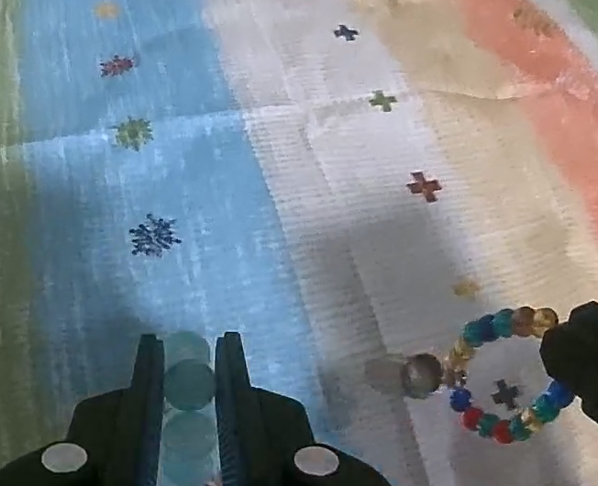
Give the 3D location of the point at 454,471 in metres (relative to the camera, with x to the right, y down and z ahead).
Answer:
(0.072, 0.099, 0.228)

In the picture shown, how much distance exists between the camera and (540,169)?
33.1 centimetres

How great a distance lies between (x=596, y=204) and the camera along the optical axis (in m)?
0.33

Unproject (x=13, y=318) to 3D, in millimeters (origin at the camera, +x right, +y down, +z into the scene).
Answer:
(-119, 33, 214)

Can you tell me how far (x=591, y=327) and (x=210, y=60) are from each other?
9.84 inches

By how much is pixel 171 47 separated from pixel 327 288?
17.2 centimetres

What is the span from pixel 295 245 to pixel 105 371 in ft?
0.34

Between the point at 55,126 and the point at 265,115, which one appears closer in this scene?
the point at 55,126

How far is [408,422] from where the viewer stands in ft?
0.77

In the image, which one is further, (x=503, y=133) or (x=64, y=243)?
(x=503, y=133)

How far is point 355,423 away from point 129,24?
10.31 inches

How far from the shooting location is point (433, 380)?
248mm

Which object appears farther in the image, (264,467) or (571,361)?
(571,361)

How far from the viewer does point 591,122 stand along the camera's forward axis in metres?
0.38

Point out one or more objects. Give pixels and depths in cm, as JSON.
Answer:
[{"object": "striped cloth", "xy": [87, 90], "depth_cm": 28.4}]

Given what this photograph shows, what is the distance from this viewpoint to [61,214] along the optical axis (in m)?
0.24

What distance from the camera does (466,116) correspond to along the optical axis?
0.34m

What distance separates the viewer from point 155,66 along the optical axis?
30.3cm
